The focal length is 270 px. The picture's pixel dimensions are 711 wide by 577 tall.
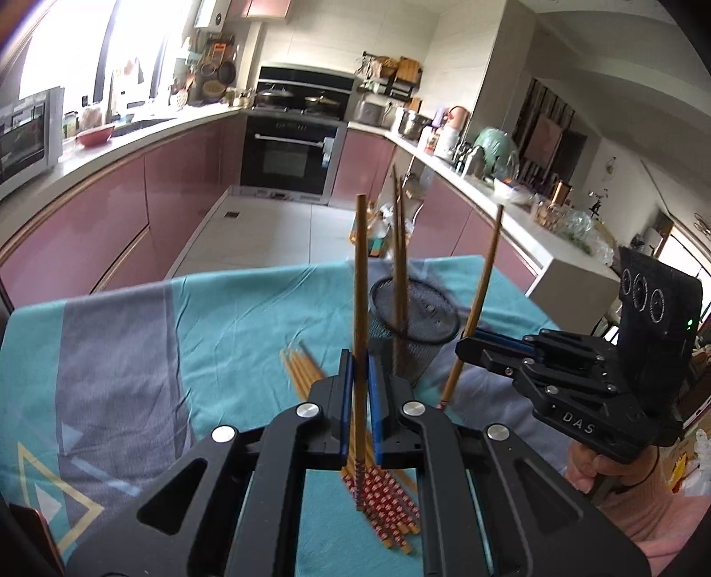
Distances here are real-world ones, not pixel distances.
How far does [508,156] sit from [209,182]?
6.316 feet

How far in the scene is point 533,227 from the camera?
73.8cm

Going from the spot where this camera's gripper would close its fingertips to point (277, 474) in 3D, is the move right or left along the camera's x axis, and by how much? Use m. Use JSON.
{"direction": "left", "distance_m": 0.019}

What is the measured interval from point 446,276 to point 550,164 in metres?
3.725

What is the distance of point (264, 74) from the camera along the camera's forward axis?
1.818m

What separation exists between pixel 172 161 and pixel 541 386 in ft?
4.563

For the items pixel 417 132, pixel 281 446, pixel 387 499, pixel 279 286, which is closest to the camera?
pixel 281 446

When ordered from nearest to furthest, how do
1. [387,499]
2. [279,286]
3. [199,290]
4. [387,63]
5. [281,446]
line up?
[281,446] < [387,499] < [199,290] < [279,286] < [387,63]

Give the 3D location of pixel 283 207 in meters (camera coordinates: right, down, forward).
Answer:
(-0.623, -0.669, 2.164)

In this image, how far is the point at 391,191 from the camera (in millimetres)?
1918

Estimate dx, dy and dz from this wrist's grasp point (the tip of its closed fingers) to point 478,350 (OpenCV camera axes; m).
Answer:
(0.081, 0.008, 0.036)

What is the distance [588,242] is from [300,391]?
1.170 metres

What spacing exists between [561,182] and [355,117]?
1.763m

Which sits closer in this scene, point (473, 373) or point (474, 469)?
point (474, 469)

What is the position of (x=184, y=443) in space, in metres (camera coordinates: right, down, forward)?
(-0.149, 0.134, 0.170)

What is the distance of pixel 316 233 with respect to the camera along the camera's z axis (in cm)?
194.7

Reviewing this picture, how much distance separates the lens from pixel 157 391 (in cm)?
19.5

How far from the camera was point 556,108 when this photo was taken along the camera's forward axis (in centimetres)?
228.1

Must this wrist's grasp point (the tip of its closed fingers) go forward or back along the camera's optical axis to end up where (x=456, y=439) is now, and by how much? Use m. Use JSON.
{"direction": "back", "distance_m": 0.067}

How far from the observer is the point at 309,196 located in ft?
7.497

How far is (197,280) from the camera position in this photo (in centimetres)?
30.5

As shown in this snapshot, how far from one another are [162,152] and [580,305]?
1.678 m

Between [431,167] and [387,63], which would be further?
[387,63]

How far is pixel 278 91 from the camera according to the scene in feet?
5.870

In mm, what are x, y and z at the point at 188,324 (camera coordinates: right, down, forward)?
(-192, 43, 264)

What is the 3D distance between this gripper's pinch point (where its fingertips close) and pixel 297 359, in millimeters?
168

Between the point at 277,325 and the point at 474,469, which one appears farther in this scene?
the point at 277,325
